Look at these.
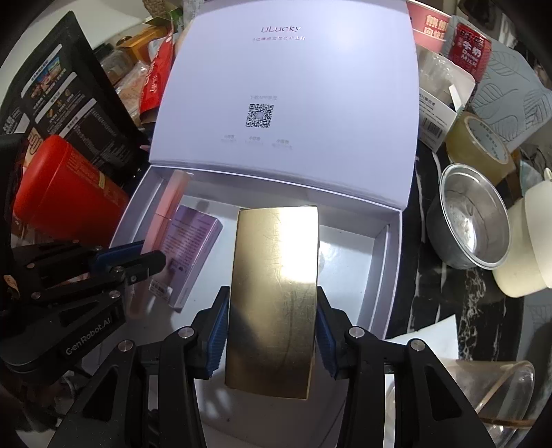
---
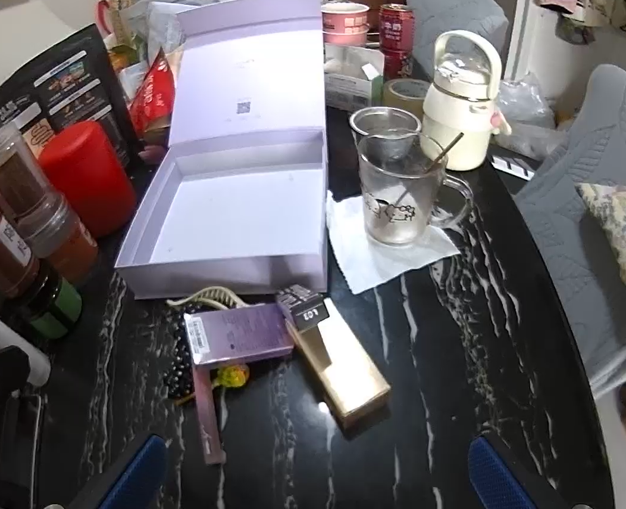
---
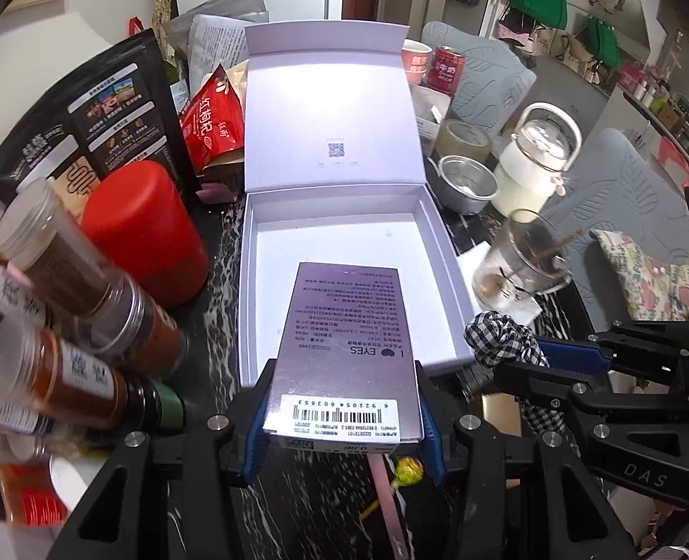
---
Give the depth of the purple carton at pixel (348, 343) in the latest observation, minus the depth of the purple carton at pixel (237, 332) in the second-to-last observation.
-20.3 cm.
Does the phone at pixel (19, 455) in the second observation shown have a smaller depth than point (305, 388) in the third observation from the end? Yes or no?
No.
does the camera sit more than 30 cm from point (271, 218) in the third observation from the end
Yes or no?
No.
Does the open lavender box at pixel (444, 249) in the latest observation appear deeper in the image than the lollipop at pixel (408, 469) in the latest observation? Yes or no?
Yes.
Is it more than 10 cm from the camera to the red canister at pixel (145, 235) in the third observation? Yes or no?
Yes.
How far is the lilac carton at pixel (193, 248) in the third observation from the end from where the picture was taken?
17.7 cm.
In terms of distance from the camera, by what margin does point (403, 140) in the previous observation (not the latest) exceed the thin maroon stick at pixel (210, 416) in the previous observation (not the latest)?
17.6 cm.
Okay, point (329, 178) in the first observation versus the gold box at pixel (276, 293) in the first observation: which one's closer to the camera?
The gold box at pixel (276, 293) in the first observation.
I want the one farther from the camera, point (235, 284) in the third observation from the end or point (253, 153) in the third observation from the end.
Point (253, 153) in the third observation from the end.
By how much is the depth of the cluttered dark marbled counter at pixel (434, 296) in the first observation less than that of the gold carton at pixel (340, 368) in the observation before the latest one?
13.2 cm.
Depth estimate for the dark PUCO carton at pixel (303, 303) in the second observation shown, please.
25.0 cm.
